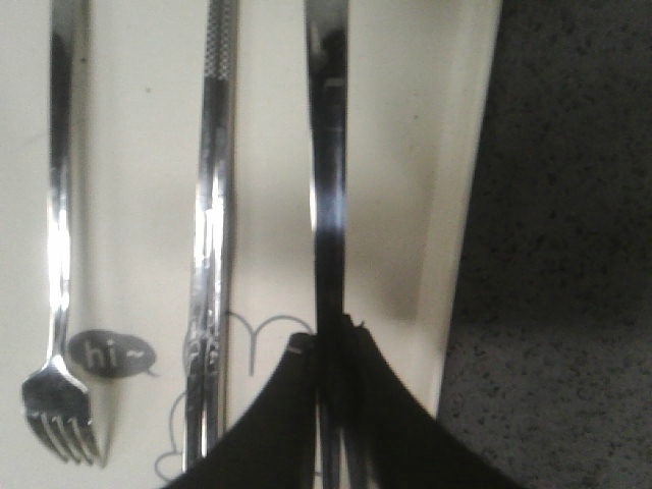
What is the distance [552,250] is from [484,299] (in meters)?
0.026

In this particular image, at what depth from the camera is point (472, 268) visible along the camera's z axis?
0.160m

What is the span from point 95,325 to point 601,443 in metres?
0.177

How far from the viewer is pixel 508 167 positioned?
15.3 centimetres

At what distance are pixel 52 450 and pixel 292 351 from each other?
134mm

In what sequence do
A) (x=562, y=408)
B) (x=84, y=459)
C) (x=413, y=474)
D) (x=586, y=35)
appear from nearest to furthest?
1. (x=413, y=474)
2. (x=586, y=35)
3. (x=562, y=408)
4. (x=84, y=459)

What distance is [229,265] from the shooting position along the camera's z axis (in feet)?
0.550

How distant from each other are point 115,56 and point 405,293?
0.385ft

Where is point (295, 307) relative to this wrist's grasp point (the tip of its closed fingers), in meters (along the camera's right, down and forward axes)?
(-0.012, -0.007, 0.051)

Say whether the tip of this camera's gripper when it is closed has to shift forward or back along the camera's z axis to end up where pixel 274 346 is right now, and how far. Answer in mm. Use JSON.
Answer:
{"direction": "forward", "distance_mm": 55}

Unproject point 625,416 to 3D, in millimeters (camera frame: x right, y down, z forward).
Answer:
(99, 60, 166)

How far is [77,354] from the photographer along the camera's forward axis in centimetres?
18.0

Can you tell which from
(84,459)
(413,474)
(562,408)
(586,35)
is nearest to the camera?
(413,474)

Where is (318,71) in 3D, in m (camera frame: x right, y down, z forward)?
(-0.001, -0.027, 0.084)

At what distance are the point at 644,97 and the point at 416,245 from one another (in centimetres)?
7.7

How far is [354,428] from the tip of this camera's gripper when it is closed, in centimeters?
2.7

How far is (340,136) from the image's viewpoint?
90mm

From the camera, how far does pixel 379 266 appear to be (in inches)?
6.37

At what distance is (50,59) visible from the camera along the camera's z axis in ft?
0.517

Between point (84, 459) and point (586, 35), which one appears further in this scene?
point (84, 459)

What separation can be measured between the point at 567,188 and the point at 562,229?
13mm

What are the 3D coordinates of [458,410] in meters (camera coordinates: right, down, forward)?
(0.046, 0.060, 0.171)

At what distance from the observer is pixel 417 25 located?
14.5cm

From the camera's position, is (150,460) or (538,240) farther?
(150,460)

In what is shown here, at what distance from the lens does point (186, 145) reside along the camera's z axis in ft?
0.523

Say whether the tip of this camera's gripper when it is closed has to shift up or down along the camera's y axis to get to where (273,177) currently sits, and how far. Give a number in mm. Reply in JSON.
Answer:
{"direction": "up", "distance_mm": 49}

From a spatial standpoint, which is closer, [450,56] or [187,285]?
[450,56]
